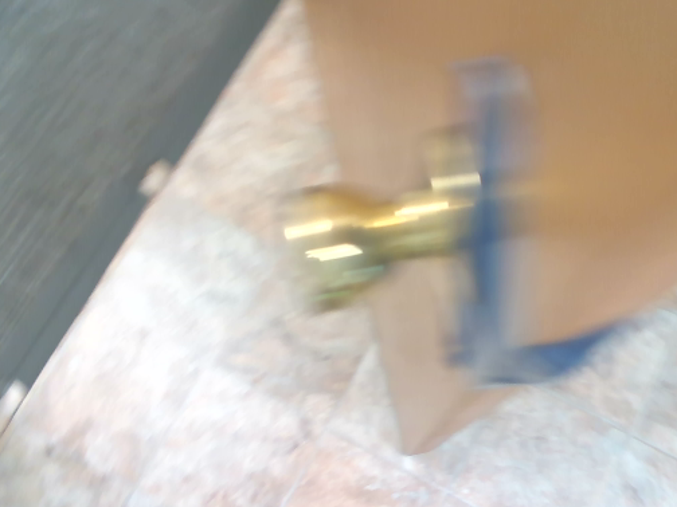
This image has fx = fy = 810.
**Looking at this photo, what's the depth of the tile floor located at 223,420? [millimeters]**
1177 mm

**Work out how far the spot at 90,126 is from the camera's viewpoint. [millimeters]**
1270 mm

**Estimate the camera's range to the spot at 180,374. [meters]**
1.195 m

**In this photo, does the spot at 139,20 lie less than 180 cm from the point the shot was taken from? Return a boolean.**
True

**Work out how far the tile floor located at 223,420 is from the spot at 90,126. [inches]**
19.4 in

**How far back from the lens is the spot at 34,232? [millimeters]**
1242 mm

